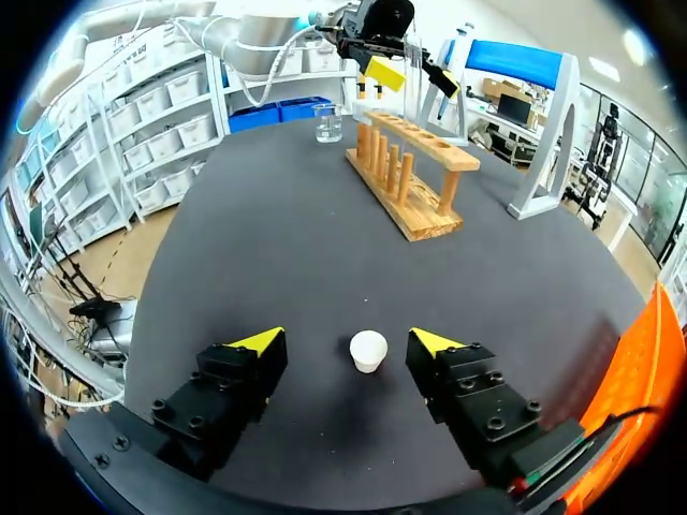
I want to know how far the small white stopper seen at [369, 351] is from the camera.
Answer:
11.5 cm.
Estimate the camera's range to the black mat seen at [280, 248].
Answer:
21.6 cm.
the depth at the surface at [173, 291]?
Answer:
17.4 cm.
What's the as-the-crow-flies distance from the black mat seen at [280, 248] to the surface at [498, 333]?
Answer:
21.0 cm.
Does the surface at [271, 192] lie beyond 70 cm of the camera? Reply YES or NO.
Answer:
NO.
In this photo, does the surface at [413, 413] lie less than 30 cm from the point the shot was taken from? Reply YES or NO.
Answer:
YES.
